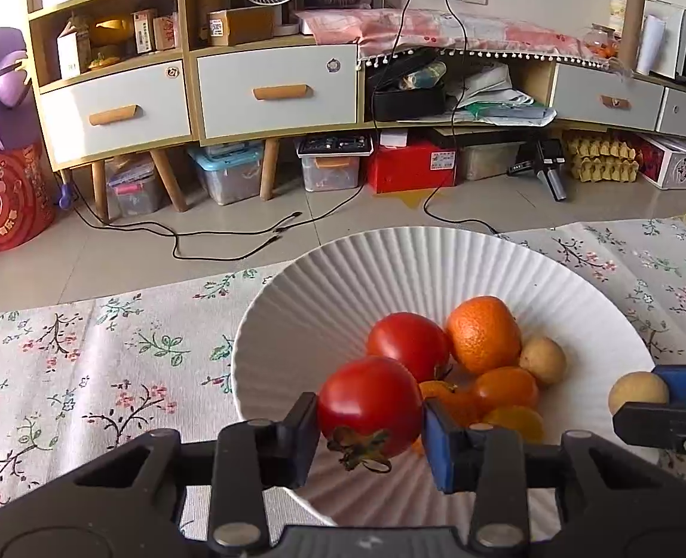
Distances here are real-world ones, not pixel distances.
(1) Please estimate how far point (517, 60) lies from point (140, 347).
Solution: I'd say 48.8 inches.
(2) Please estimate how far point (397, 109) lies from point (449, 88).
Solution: I'd say 7.0 inches.
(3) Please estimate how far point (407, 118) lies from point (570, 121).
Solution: I'd say 19.4 inches.
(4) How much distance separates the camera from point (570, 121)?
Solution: Roughly 42.9 inches from the viewpoint.
